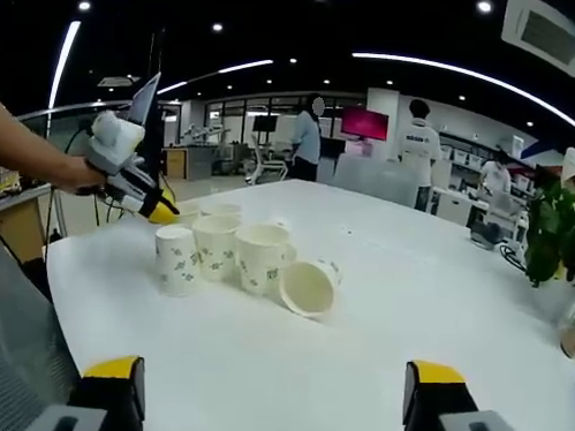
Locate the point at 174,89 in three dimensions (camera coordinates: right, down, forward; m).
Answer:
(-2.696, -3.220, 4.983)

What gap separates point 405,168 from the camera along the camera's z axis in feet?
3.752

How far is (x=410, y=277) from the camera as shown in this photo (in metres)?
0.423

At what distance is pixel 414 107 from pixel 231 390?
2.656m

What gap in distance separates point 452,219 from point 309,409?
3.031m

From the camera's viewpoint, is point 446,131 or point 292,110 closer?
point 446,131

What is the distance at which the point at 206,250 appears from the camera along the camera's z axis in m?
0.326

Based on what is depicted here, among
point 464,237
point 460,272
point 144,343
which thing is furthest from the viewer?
point 464,237

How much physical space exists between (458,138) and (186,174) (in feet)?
18.557

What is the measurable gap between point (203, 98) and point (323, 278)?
20.217ft

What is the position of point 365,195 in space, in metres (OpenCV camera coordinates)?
(0.406, -0.110, 1.217)

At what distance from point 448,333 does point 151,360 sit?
1.270ft

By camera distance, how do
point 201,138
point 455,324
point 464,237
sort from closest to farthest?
point 455,324
point 464,237
point 201,138

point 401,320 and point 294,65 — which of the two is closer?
point 401,320

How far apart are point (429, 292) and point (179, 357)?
0.412 metres

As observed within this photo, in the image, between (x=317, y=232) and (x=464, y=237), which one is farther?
(x=464, y=237)

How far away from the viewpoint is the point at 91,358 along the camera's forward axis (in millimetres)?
159

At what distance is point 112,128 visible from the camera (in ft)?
0.811

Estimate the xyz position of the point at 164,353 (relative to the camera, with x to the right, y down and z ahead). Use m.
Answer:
(-0.128, 0.141, 0.199)

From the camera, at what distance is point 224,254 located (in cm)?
33.5

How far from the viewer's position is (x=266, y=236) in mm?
339

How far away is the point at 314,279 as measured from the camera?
285 mm

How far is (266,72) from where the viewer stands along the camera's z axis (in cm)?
498.2
